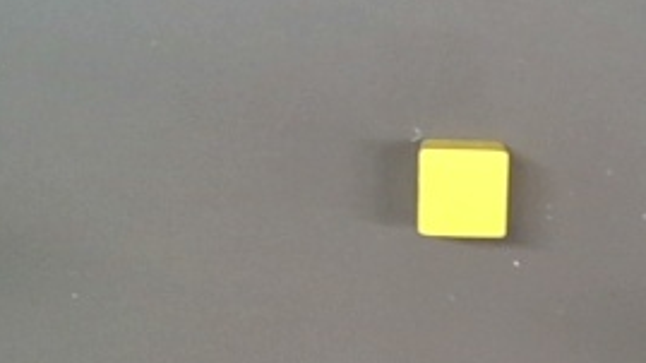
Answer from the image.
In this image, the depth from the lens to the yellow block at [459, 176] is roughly 519 millimeters.
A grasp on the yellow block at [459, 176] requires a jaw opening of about 50 millimeters.
